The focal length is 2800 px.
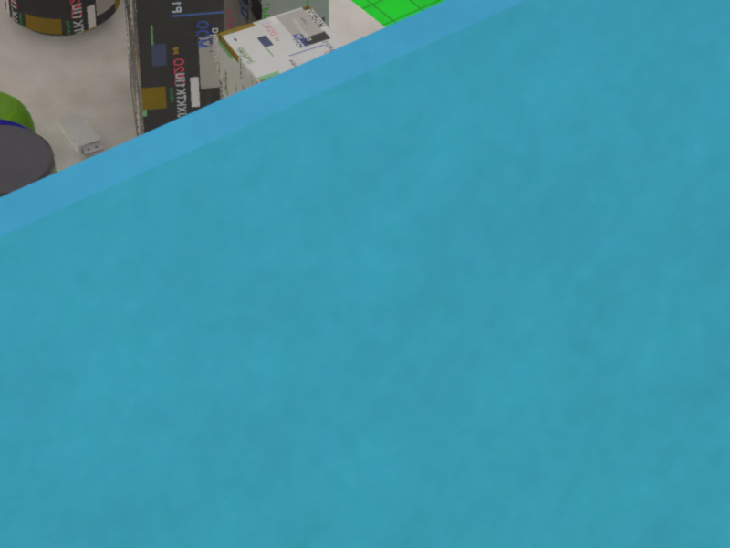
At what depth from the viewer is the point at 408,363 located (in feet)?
4.156

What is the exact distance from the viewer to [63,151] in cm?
204.4

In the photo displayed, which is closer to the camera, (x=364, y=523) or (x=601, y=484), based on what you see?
(x=364, y=523)

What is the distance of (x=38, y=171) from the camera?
1516 mm

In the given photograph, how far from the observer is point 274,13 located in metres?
2.034

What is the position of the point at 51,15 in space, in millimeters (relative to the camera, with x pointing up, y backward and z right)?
(196, -2131, -239)

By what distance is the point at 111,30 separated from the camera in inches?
84.89

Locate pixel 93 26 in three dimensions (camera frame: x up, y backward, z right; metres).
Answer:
(0.190, -2.148, -0.208)

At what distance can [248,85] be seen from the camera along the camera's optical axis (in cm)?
176.1

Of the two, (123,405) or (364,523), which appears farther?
(364,523)

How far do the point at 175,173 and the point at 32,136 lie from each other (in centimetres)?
45.0

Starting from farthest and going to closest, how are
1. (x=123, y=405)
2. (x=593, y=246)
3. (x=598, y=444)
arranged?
(x=598, y=444), (x=593, y=246), (x=123, y=405)

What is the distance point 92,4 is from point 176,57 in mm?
303

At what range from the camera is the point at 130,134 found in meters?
2.059

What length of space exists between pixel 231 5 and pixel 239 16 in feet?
0.052

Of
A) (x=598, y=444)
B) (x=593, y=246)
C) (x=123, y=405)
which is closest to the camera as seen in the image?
(x=123, y=405)

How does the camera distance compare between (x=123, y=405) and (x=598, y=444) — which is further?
(x=598, y=444)

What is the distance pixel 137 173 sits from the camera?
109.1cm

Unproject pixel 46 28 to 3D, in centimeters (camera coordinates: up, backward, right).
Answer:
(18.7, -214.0, -24.3)

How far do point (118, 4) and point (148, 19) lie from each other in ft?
1.136

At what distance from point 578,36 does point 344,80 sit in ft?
0.426

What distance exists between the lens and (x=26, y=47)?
7.018ft

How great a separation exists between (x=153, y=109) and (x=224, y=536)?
669 millimetres
